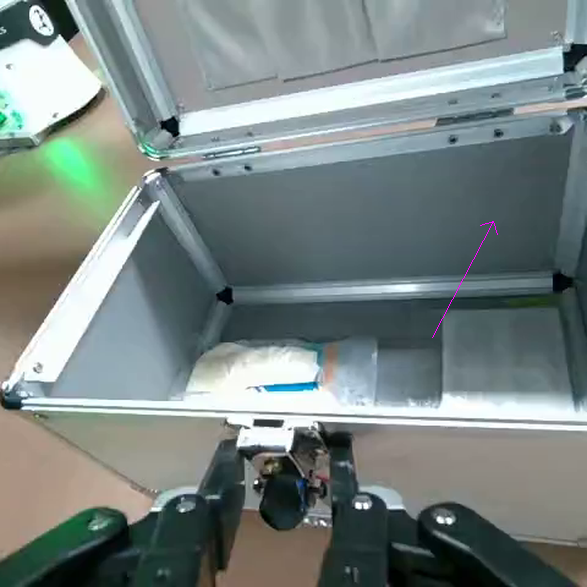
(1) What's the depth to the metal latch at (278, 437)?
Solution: 5.6 inches
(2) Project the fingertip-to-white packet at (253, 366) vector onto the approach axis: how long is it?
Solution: 5.5 inches
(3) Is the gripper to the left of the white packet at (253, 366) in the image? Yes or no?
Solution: no
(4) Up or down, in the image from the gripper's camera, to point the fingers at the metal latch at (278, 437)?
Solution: up
